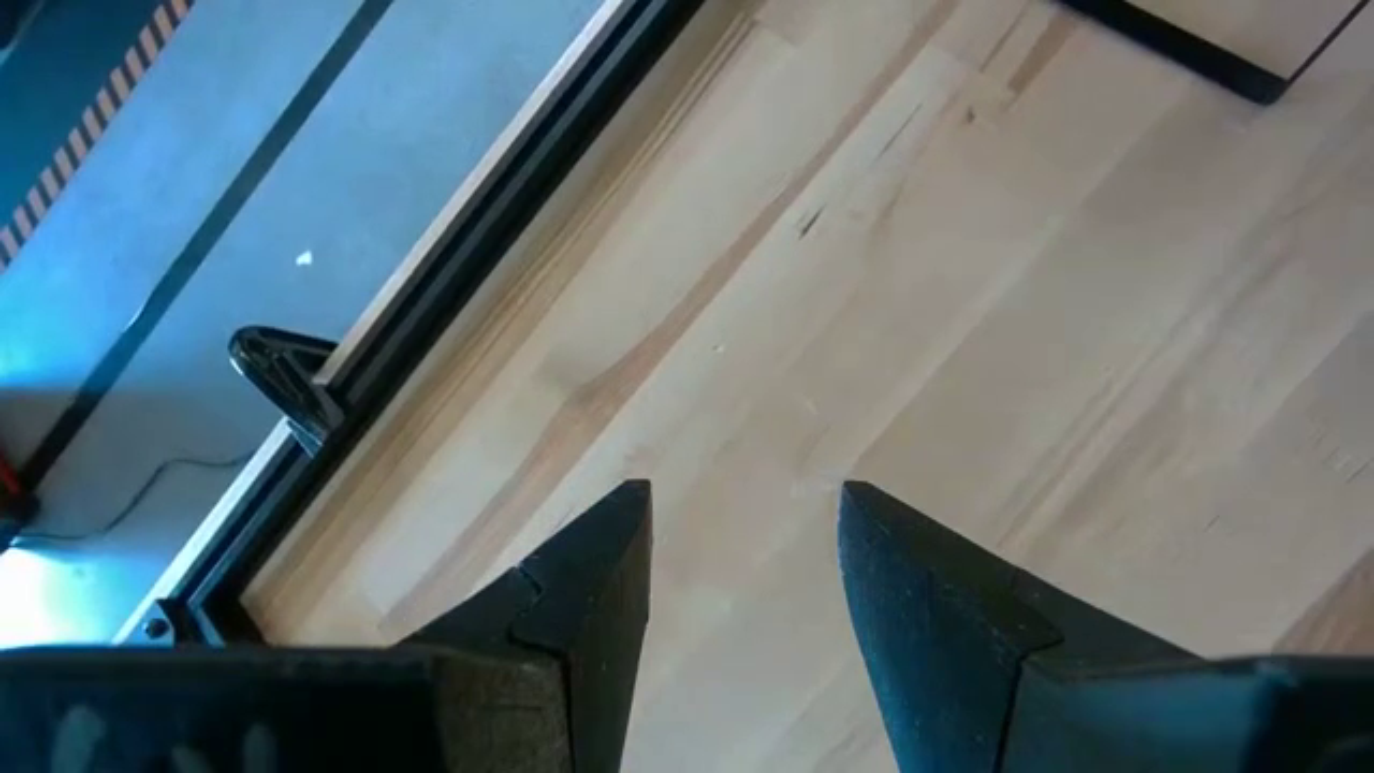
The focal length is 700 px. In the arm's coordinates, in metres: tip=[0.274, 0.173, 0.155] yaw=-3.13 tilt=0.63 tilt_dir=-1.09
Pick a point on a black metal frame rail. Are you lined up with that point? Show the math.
Black metal frame rail: at (198, 615)
Spot straight below the gripper: (859, 526)
Offset right in the picture ≈ -0.312 m
Offset up in the picture ≈ -0.041 m
Picture right, in the arm's axes = (cos(yaw), sin(yaw)) = (cos(-3.13), sin(-3.13)) = (-1.000, -0.012)
Picture up, in the arm's axes = (-sin(yaw), cos(yaw)) = (0.012, -1.000)
Move = offset right × picture right + offset up × picture up = -0.312 × (-1.000, -0.012) + (-0.041) × (0.012, -1.000) = (0.312, 0.045) m
Target = tip + move = (0.274, 0.173) + (0.312, 0.045) = (0.586, 0.218) m
Distance to move = √(0.312² + 0.045²) = 0.315 m
Lined up (within 0.02 m)? 0.315 ≥ 0.02, so no
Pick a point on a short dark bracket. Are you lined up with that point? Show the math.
Short dark bracket: at (280, 357)
Spot straight below the gripper: (859, 526)
Offset right in the picture ≈ -0.262 m
Offset up in the picture ≈ 0.080 m
Picture right, in the arm's axes = (cos(yaw), sin(yaw)) = (cos(-3.13), sin(-3.13)) = (-1.000, -0.012)
Picture up, in the arm's axes = (-sin(yaw), cos(yaw)) = (0.012, -1.000)
Move = offset right × picture right + offset up × picture up = -0.262 × (-1.000, -0.012) + 0.080 × (0.012, -1.000) = (0.263, -0.077) m
Target = tip + move = (0.274, 0.173) + (0.263, -0.077) = (0.537, 0.096) m
Distance to move = √(0.263² + (-0.077)²) = 0.274 m
Lined up (within 0.02 m)? 0.274 ≥ 0.02, so no
